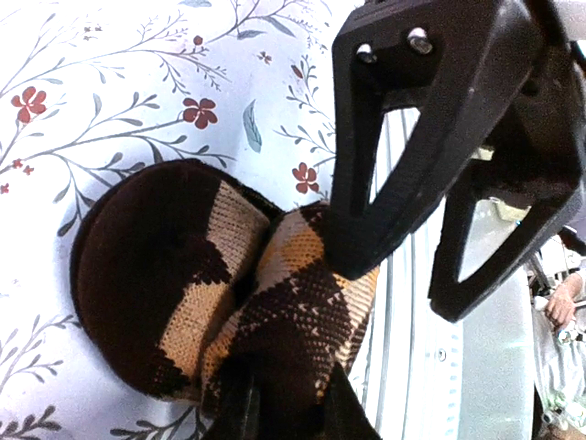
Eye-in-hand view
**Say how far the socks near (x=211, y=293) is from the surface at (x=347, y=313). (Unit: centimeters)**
4.1

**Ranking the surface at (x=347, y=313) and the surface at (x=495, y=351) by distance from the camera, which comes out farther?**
surface at (x=495, y=351)

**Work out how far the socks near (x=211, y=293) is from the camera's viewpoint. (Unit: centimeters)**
9.0

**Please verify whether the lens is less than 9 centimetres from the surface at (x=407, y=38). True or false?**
True

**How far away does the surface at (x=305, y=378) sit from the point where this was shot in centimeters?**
7.3

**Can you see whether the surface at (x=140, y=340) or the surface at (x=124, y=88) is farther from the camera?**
surface at (x=124, y=88)

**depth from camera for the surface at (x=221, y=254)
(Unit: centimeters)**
9.5

